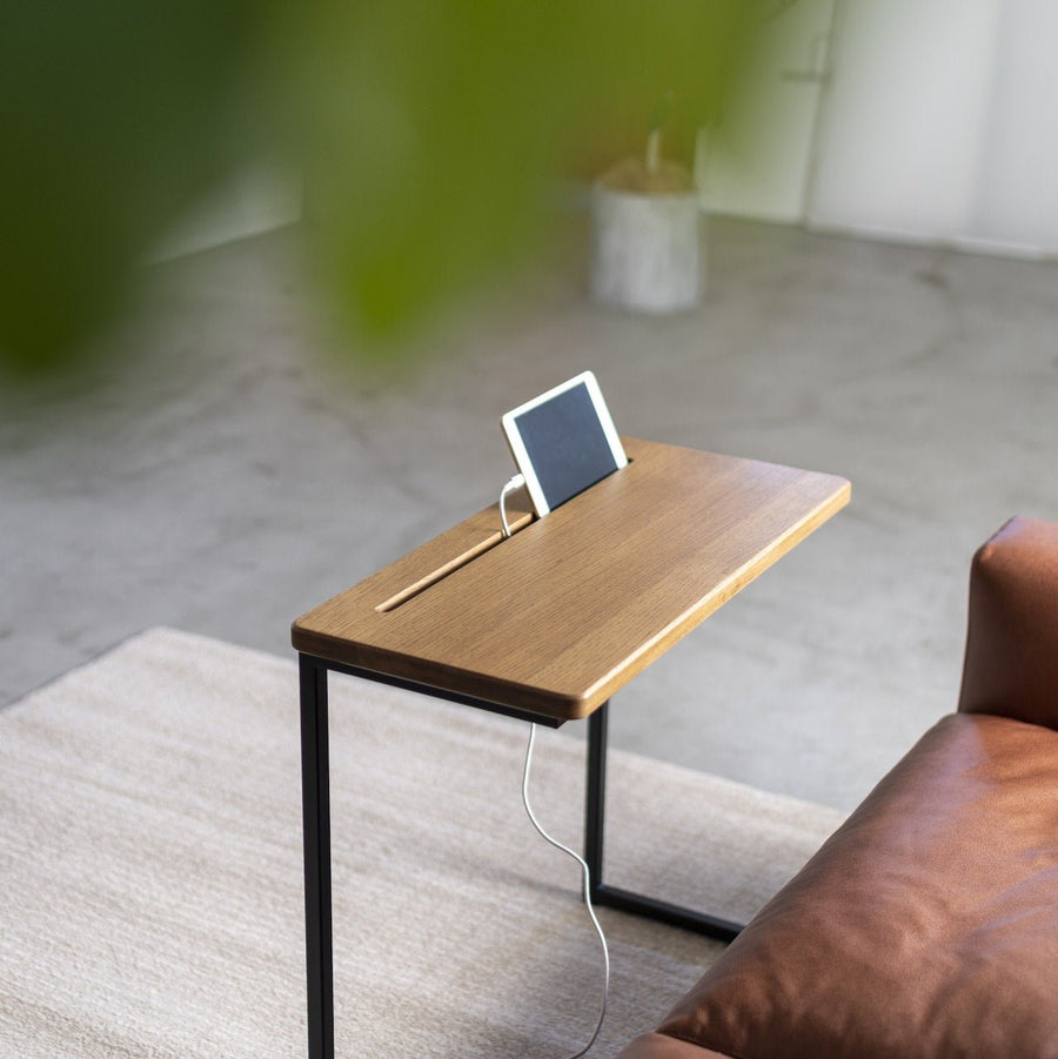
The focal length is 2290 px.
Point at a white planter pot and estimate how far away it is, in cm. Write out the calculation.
Location: (647, 249)
Edge pixels: (621, 189), (671, 312)
Span in the image = sqrt((671 - 621)**2 + (312 - 189)**2) = 133 px
Physical span ~ 28.0 cm
Depth = focal length * physical span / span in the image = 2290 * 28.0 / 133 = 482.1 cm
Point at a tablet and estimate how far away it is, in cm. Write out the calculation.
Location: (563, 441)
Edge pixels: (537, 514), (589, 372)
Span in the image = sqrt((589 - 537)**2 + (514 - 372)**2) = 151 px
Physical span ~ 19.3 cm
Depth = focal length * physical span / span in the image = 2290 * 19.3 / 151 = 292.7 cm
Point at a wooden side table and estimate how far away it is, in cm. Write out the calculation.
Location: (546, 627)
Edge pixels: (306, 815), (785, 467)
Span in the image = sqrt((785 - 306)**2 + (815 - 467)**2) = 592 px
Physical span ~ 69.3 cm
Depth = focal length * physical span / span in the image = 2290 * 69.3 / 592 = 268.1 cm
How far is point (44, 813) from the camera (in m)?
3.51
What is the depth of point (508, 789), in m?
3.65
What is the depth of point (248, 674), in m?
4.06
